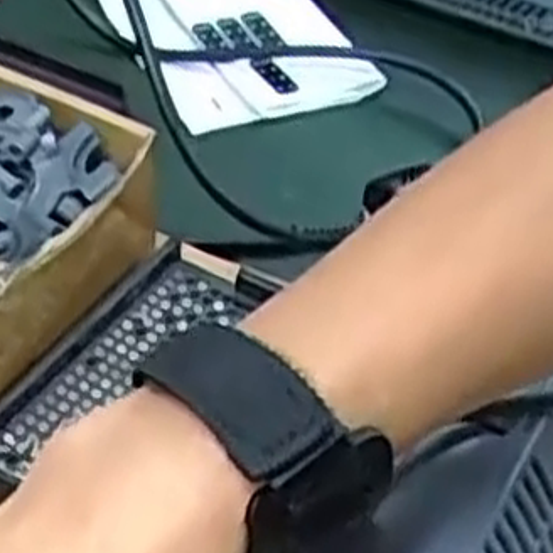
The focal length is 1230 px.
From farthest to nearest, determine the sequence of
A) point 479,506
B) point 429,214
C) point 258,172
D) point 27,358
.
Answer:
1. point 258,172
2. point 27,358
3. point 479,506
4. point 429,214

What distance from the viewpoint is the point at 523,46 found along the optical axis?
27.49 inches

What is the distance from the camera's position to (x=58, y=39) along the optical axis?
0.67 metres

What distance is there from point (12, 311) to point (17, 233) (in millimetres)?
30

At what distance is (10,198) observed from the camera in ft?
1.47

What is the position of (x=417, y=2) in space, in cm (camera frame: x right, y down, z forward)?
(8.3, -16.2, 73.4)

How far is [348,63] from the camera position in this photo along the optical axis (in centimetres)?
65.1

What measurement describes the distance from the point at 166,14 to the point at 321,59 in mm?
101

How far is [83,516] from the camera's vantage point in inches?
9.75

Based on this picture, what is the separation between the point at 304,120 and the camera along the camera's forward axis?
2.057 feet

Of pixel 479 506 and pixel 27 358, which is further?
pixel 27 358

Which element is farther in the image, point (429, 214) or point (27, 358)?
point (27, 358)

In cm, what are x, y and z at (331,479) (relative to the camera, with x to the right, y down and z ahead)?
(1.1, 4.1, 25.3)

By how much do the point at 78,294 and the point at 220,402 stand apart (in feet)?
0.79

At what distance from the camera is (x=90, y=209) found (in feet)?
1.44

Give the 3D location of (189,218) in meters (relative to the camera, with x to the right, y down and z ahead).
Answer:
(-0.036, -0.024, 0.516)

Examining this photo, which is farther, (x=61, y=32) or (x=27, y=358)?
(x=61, y=32)

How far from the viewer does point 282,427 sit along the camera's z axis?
246 millimetres

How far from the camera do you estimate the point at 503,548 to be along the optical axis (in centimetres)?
34.4

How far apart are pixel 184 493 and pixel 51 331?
22.9 cm

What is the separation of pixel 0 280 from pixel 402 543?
0.528 feet

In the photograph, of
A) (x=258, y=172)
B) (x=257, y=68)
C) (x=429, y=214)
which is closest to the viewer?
(x=429, y=214)

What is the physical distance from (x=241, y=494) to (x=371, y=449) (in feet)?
0.10
